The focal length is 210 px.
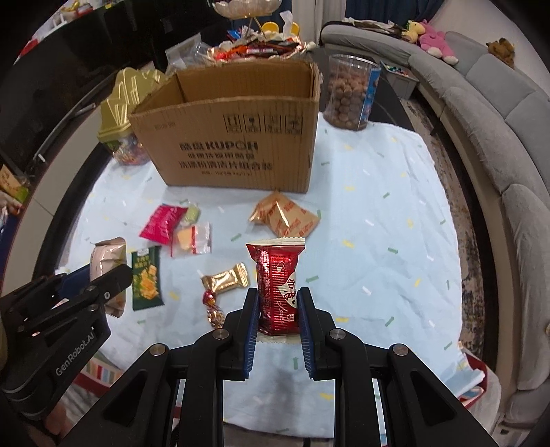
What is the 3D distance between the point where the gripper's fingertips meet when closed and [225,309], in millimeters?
136

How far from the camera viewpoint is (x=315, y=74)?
0.207 metres

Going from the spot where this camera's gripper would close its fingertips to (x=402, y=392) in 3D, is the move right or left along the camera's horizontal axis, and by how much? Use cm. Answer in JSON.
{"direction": "right", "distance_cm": 3.5}

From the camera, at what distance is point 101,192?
1.106 ft

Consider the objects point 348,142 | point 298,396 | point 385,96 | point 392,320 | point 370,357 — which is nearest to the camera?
point 370,357

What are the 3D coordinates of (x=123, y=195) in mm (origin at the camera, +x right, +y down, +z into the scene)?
(-301, -80, 327)

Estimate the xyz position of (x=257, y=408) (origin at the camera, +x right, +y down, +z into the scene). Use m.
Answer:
(-0.023, 0.196, 0.183)

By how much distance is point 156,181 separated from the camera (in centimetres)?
33.4

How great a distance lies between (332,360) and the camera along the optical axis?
6.3cm

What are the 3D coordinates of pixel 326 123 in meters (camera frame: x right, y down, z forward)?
(0.098, -0.231, 0.382)

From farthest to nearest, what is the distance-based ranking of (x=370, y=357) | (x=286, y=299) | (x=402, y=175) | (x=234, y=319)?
(x=402, y=175), (x=286, y=299), (x=234, y=319), (x=370, y=357)

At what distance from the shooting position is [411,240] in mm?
265

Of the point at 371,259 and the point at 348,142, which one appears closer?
the point at 371,259

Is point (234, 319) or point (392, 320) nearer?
point (234, 319)

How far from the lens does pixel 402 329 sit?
21.4 cm

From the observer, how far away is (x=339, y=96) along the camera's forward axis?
322mm

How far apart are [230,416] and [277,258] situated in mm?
215

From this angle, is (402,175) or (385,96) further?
(385,96)

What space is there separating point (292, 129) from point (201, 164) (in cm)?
13.8

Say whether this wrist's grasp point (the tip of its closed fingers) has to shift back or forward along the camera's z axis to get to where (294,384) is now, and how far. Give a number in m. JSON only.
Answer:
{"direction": "forward", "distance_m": 0.067}

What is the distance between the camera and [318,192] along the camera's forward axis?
0.305m

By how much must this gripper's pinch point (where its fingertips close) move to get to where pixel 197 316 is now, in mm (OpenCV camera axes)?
(-101, 61, 106)

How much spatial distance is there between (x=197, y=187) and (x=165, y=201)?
0.060 meters

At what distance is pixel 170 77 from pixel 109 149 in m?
0.218

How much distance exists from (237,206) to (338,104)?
0.898 feet

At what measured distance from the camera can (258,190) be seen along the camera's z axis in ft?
1.018

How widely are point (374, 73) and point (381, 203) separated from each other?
0.238 metres
